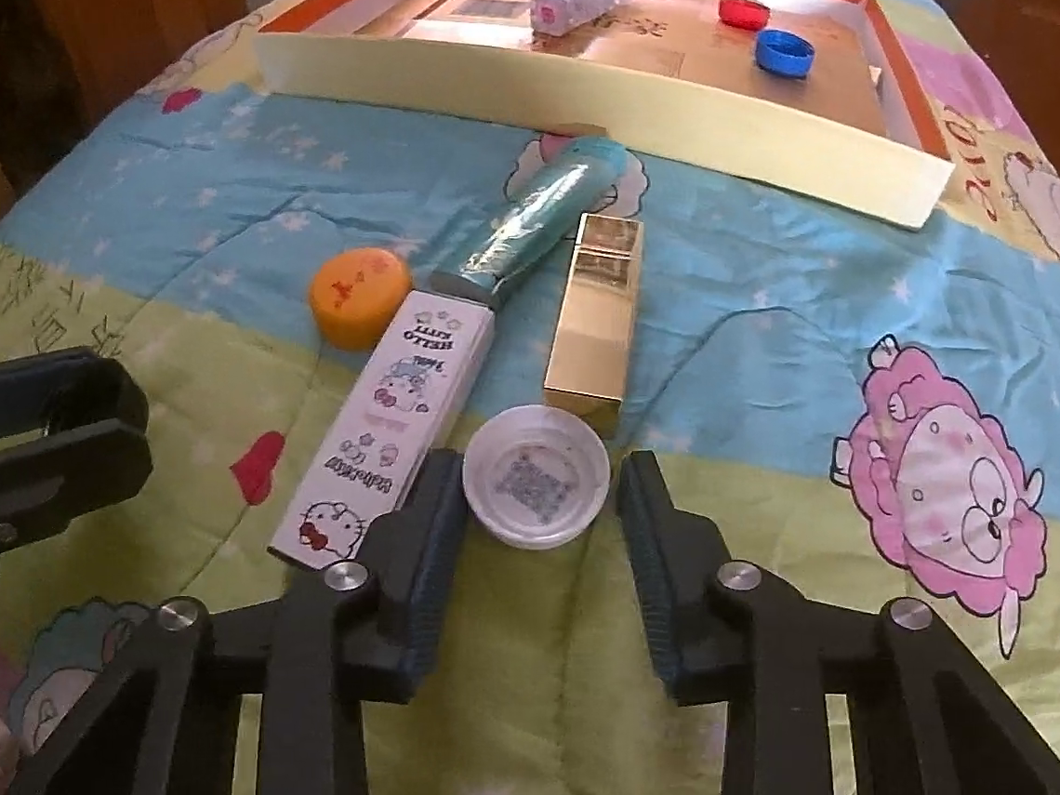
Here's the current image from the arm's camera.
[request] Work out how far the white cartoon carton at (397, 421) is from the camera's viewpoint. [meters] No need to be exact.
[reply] 0.12
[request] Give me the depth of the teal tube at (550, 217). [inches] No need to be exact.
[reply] 7
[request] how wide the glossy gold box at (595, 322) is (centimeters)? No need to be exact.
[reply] 2
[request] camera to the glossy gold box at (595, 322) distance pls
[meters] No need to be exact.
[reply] 0.14
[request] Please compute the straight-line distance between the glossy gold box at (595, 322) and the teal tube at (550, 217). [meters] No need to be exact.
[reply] 0.05
